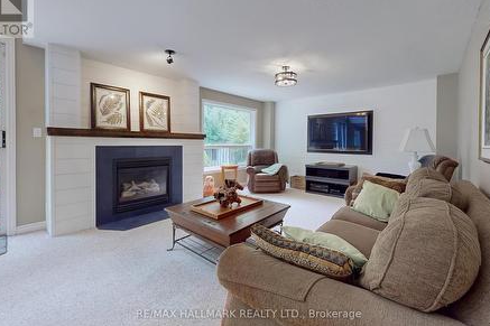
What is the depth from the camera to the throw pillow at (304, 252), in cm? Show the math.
Edges: (251, 235), (356, 272)
Physical span across the view ≈ 41.3 cm
Span in the image = √((356 − 251)² + (272 − 235)²) = 111 px
Focal length ≈ 230 px
Depth = focal length × physical span ÷ span in the image = 230 × 41.3 ÷ 111 = 85.6 cm
